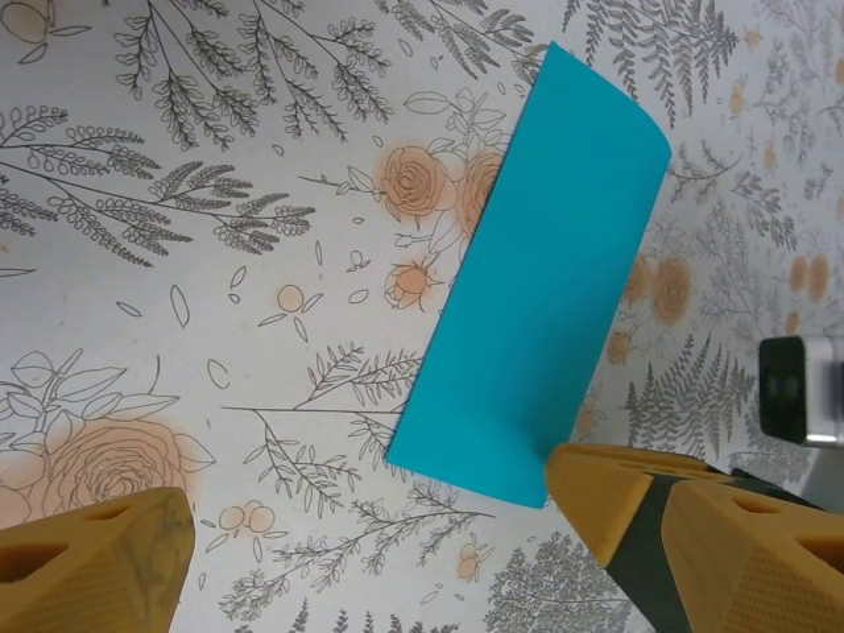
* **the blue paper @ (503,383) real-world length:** 20.6 centimeters
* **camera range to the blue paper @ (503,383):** 23.5 centimeters
